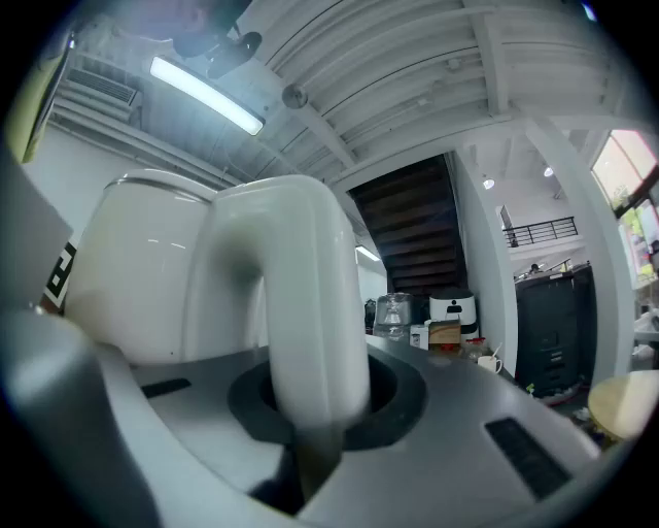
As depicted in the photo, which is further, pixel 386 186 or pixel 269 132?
pixel 386 186

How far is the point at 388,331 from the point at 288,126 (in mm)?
2779

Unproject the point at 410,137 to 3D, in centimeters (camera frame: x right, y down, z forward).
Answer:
(82.9, -129.4, 127.5)

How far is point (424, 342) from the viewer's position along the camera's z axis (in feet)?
4.393

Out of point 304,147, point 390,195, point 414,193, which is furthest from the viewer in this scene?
point 390,195

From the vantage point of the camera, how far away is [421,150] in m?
1.259

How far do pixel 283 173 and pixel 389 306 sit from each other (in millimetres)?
2410

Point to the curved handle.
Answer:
(300, 290)

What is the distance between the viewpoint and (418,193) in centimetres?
178.8

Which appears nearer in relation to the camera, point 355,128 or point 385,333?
point 355,128

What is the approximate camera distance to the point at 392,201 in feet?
6.603

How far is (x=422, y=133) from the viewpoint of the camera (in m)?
1.183

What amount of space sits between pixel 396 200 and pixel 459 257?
138.2 cm

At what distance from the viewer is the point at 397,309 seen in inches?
77.51

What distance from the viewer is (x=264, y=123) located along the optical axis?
1.035m

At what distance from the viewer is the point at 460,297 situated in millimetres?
1434

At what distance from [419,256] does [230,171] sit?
3.319 metres

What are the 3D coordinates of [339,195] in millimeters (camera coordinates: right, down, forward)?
(116, -938, 2122)
